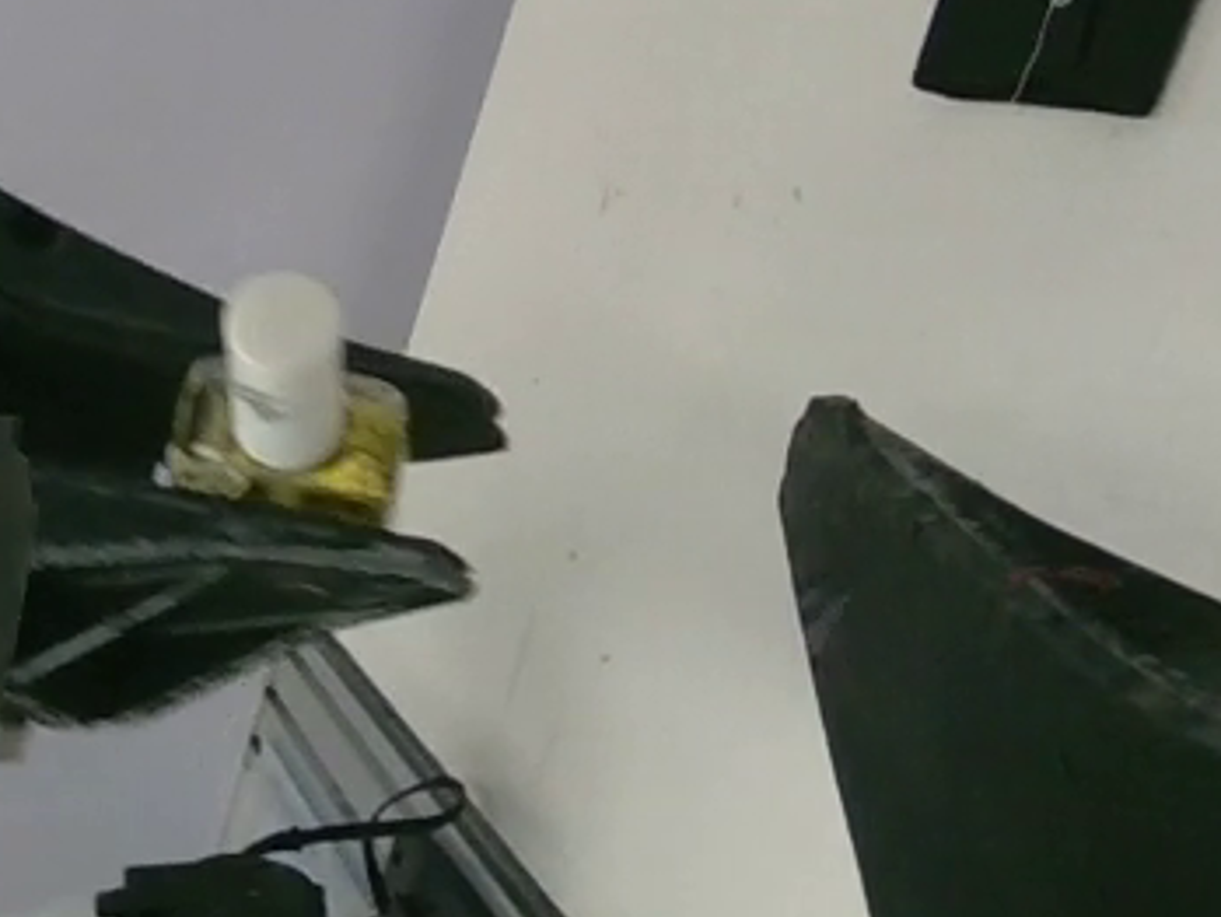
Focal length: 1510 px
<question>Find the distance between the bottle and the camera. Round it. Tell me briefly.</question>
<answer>Maybe 0.22m.</answer>
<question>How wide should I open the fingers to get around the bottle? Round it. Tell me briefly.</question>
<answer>The bottle: about 0.03m.</answer>
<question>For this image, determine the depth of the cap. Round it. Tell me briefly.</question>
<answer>Estimated at 0.20m.</answer>
